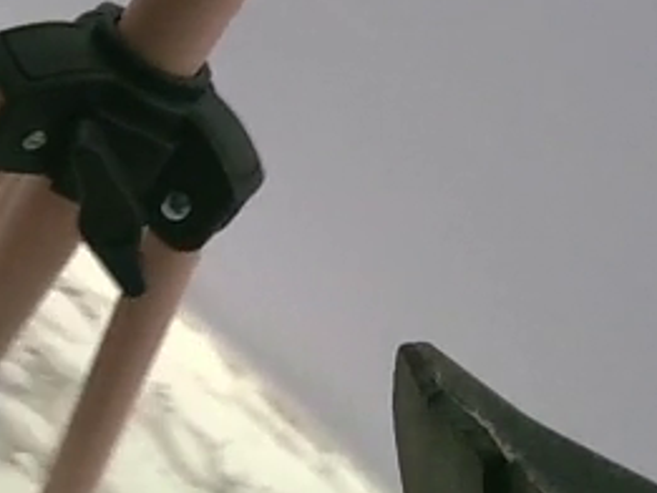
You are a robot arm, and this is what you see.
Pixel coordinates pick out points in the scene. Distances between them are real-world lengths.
| est. distance the point at [484, 23] to the point at [190, 154] | 46.4 cm |
| the point at [222, 345] z distance from camera | 71.9 cm |
| range the point at [222, 345] to the point at [575, 202] | 26.5 cm |
